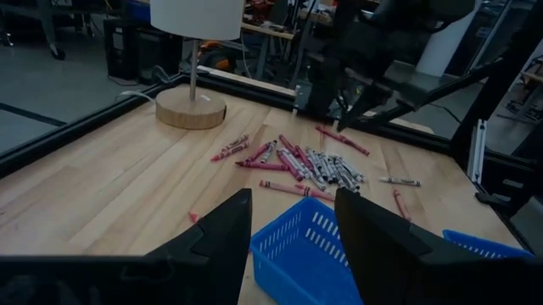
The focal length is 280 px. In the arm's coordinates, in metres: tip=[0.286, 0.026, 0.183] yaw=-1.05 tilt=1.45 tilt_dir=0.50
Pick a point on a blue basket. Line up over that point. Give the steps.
Blue basket: at (300, 255)
Where the gripper would land: below the picture
Error right in the picture ≈ 0.060 m
Error up in the picture ≈ 0.145 m
Picture right, in the arm's axes = (cos(yaw), sin(yaw)) = (cos(-1.05), sin(-1.05)) = (0.498, -0.867)
Picture up, in the arm's axes = (-sin(yaw), cos(yaw)) = (0.867, 0.498)
Move = error right · picture right + error up · picture up = 0.060 · (0.498, -0.867) + 0.145 · (0.867, 0.498) = (0.156, 0.020) m
New position = tip + move = (0.286, 0.026) + (0.156, 0.020) = (0.442, 0.046) m
Distance to move = √(0.156² + 0.020²) = 0.157 m
Lined up to begin with (within 0.02 m)? 0.157 ≥ 0.02, so no
